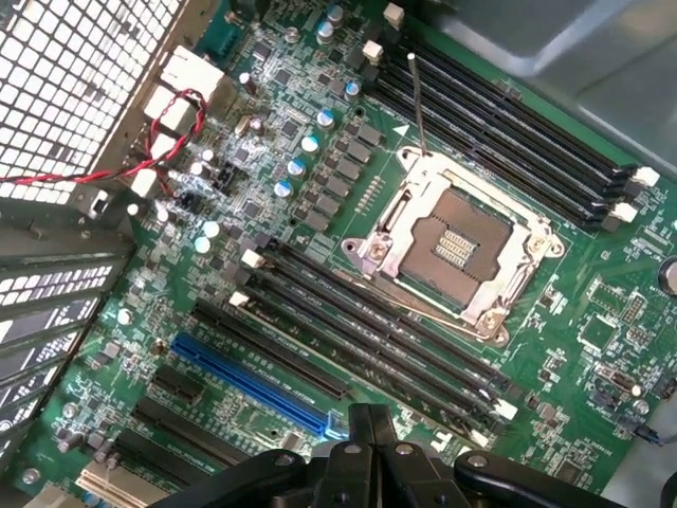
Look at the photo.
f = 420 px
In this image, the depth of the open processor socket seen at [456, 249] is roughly 220 millimetres.
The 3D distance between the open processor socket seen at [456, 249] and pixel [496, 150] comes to 55 millimetres.
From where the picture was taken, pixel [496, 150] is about 216 millimetres away.
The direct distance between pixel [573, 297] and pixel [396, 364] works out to 103 millimetres.
